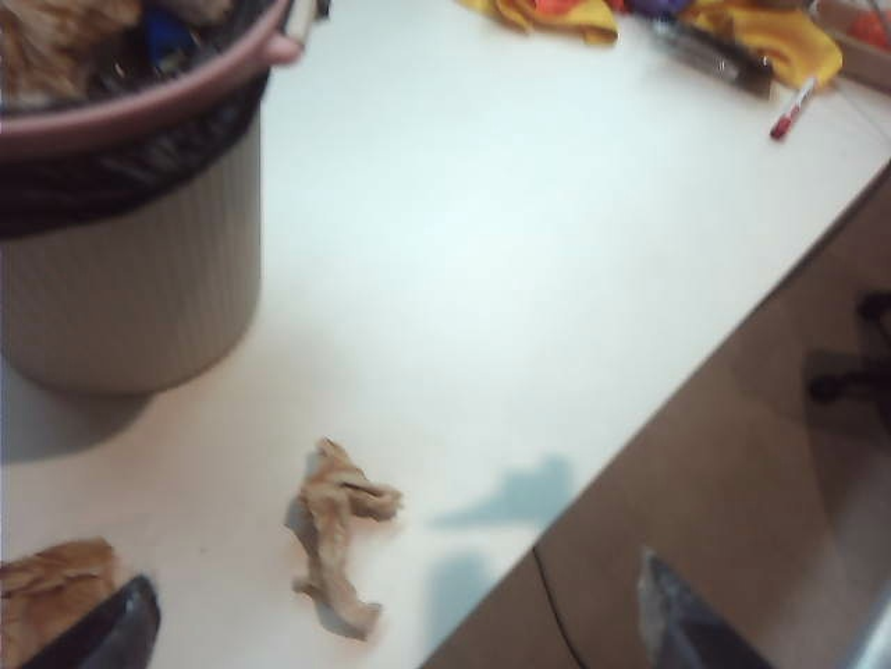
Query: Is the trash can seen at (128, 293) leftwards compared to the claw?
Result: Yes.
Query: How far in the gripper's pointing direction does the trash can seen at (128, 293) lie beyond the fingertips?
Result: 0.244 m.
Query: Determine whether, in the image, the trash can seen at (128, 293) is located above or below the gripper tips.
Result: Above.
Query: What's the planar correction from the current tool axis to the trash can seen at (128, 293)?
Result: Left: 0.170 m; down: 0.066 m.
